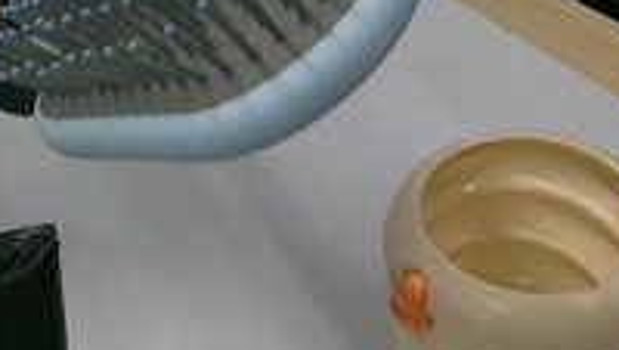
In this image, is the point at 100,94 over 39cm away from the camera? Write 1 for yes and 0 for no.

0

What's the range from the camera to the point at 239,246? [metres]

About 0.372m.

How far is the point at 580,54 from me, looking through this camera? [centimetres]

About 50.2cm.

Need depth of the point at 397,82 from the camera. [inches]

About 18.4in.

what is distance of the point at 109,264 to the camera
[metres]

About 0.372m.

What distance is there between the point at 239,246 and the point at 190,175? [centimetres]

About 7.1cm.

